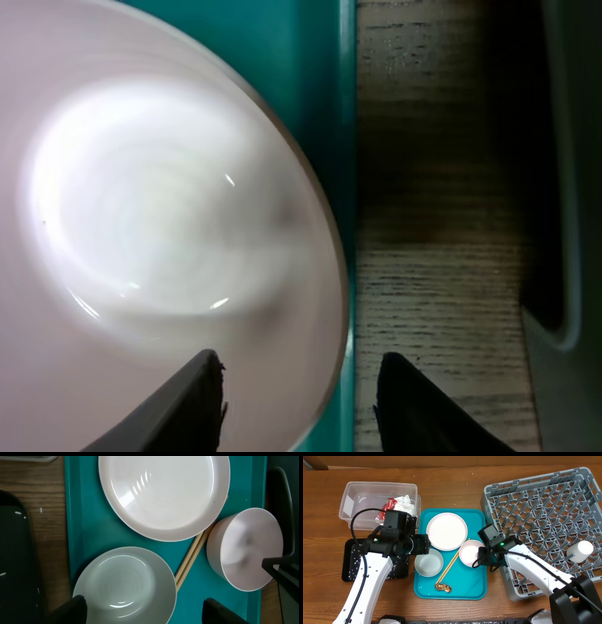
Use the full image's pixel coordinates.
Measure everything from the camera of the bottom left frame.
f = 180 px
What's the distance to pixel (259, 610) from the camera position?
Answer: ~0.313 metres.
Ranking pixel (22, 525) and pixel (201, 538) by distance from the camera, which comes out farther?
Answer: Pixel (201, 538).
Given 0.4 metres, is the grey-green bowl at (125, 588) nearer the camera than that? Reply YES or NO.
Answer: YES.
Distance from camera to pixel (161, 576): does it exceed 0.1 metres? Reply YES or NO.
Answer: YES.
